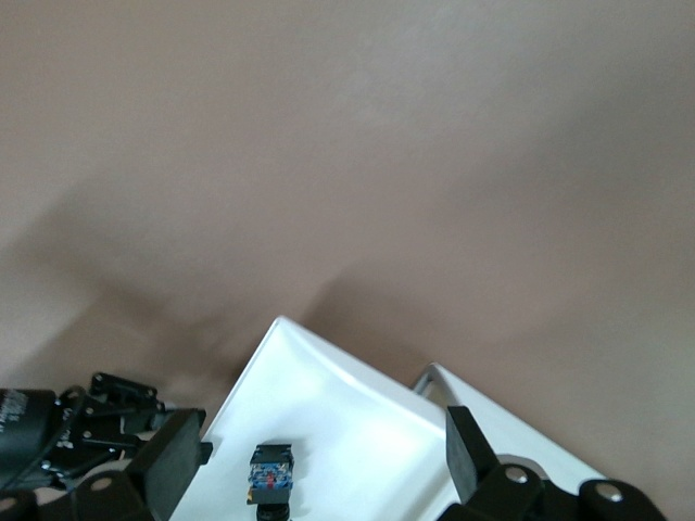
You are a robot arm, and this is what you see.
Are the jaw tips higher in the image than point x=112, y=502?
yes

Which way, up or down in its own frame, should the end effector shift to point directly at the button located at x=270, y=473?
down

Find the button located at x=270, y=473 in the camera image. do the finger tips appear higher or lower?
higher

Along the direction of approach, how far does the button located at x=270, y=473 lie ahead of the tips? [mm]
172 mm

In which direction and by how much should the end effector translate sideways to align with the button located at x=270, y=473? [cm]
5.4 cm to the left

